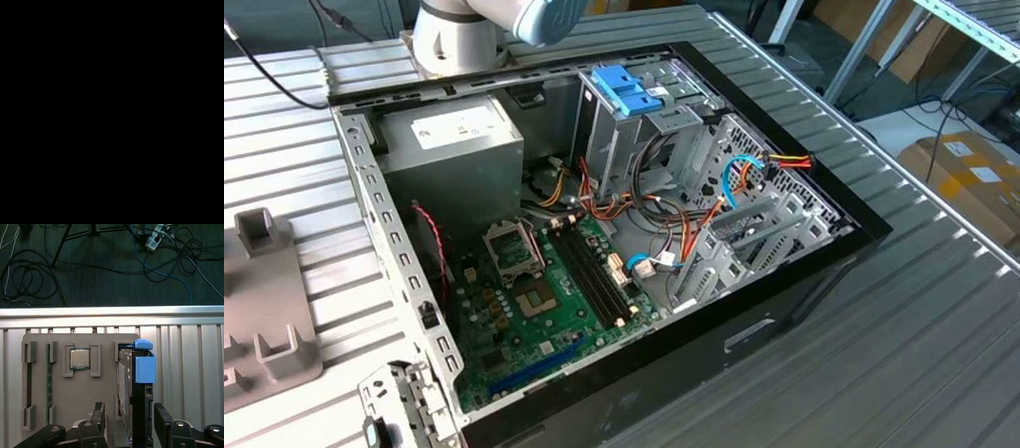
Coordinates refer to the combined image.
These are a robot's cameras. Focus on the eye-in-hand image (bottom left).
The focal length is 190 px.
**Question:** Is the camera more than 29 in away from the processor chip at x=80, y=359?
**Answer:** nope

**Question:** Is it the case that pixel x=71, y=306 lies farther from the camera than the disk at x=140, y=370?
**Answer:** yep

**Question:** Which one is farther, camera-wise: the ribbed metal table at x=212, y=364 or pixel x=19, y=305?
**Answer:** pixel x=19, y=305

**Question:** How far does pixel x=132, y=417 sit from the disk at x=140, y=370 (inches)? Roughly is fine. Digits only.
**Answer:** 2

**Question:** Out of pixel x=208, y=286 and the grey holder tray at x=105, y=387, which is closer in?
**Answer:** grey holder tray at x=105, y=387

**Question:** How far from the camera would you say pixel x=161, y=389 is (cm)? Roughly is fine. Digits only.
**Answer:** 34

